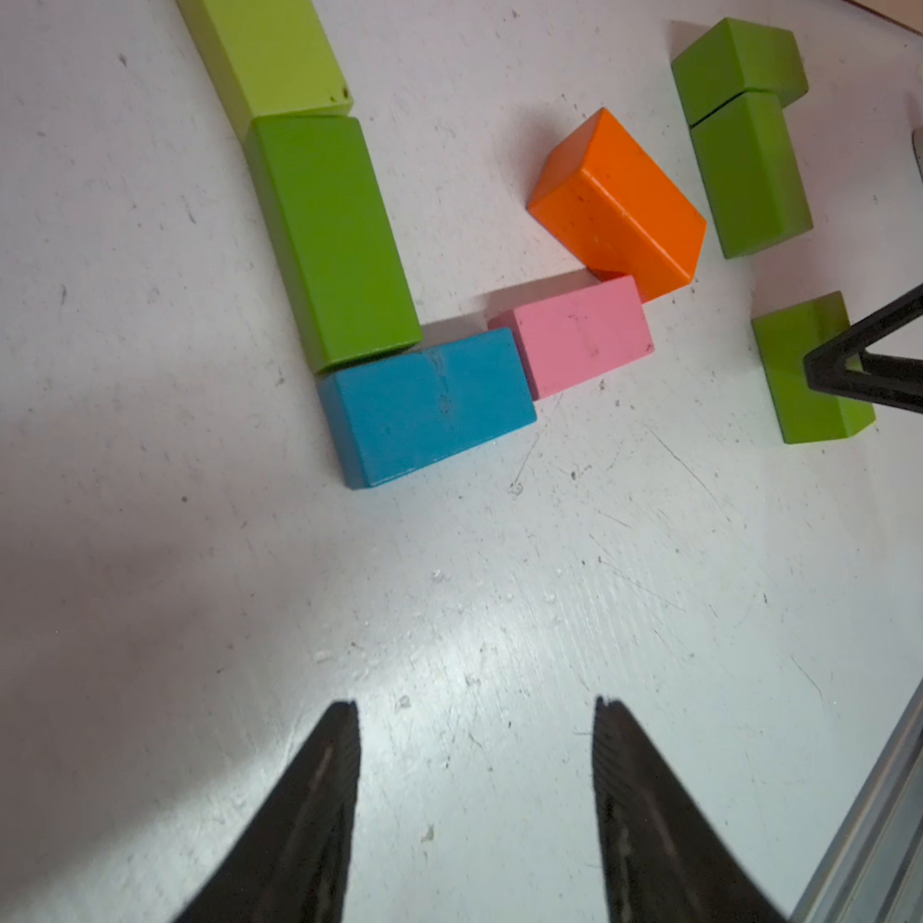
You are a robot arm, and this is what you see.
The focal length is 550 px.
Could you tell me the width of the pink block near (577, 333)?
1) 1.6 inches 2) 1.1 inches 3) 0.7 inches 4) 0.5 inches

2) 1.1 inches

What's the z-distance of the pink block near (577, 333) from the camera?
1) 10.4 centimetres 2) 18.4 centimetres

2) 18.4 centimetres

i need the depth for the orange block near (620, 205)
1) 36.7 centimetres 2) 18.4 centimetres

2) 18.4 centimetres

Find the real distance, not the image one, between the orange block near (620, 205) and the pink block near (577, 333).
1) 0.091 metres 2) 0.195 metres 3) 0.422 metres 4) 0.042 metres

4) 0.042 metres

